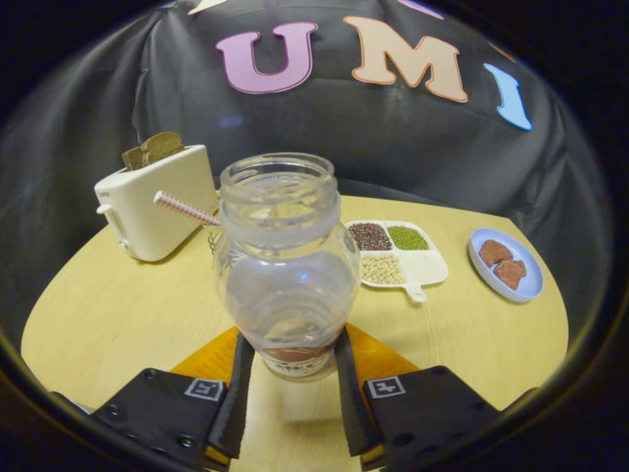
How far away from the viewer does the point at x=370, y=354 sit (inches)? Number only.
3.8
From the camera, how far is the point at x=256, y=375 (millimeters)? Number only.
163
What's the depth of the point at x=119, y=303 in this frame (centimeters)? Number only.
21.0
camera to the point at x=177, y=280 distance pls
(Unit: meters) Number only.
0.257
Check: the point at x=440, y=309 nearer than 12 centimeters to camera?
no
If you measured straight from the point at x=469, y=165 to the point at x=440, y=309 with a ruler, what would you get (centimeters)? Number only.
50.0
